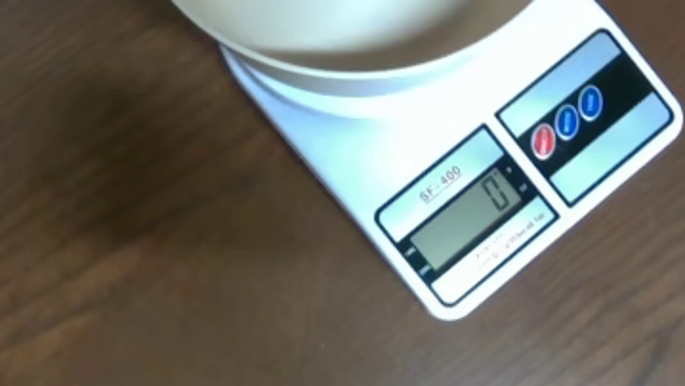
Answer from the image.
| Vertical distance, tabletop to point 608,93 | 16 mm |
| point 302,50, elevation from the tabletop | 40 mm |
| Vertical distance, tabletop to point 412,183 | 19 mm |
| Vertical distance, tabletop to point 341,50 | 39 mm |
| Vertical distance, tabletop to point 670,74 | 0 mm |
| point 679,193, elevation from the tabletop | 0 mm |
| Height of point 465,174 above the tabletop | 18 mm |
